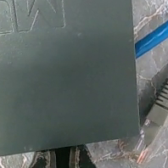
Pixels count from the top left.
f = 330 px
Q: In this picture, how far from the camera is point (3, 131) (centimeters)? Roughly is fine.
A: It's about 12 centimeters away.
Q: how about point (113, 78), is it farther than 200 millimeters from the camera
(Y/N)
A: N
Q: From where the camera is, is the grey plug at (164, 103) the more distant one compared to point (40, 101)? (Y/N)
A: Y
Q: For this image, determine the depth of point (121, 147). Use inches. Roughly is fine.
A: 7 inches.
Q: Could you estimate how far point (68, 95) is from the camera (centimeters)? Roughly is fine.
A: I'd say 12 centimeters.
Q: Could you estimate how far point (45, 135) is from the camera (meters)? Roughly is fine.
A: Approximately 0.12 meters.
